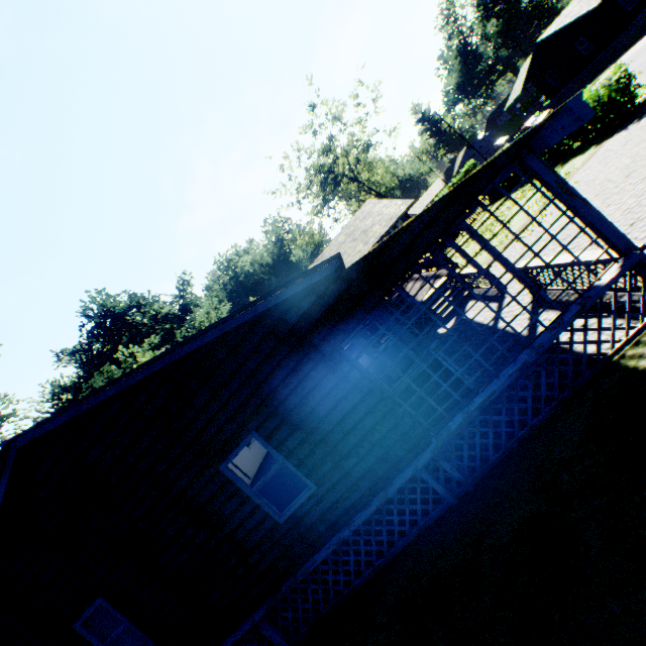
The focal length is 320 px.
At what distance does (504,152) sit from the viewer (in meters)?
4.61

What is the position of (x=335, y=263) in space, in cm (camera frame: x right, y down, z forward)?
(19, -91, 497)

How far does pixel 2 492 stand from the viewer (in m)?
5.99

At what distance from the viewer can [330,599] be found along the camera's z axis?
633 cm

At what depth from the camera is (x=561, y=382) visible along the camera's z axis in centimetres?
548

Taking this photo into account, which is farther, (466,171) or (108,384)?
(466,171)

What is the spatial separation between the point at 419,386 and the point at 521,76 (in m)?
55.5

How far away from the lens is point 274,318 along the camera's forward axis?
18.7 ft

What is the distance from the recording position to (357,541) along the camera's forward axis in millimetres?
7359

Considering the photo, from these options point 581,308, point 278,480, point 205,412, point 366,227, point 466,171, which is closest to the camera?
point 581,308

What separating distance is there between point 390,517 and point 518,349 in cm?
487

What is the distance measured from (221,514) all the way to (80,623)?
4164 mm

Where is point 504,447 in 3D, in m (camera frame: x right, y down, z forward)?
(3.19, 2.19, 5.68)

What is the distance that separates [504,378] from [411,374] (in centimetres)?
154

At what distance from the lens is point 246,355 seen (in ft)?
19.1

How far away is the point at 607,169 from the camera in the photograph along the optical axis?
1158cm

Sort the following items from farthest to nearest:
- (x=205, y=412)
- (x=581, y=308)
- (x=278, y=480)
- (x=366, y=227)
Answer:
1. (x=366, y=227)
2. (x=278, y=480)
3. (x=205, y=412)
4. (x=581, y=308)

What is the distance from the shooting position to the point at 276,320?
569 centimetres

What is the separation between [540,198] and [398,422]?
15.5m

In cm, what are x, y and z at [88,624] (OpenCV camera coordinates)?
(-510, 654, 702)

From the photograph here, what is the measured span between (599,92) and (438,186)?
6917 cm

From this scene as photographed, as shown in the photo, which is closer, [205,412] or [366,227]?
[205,412]
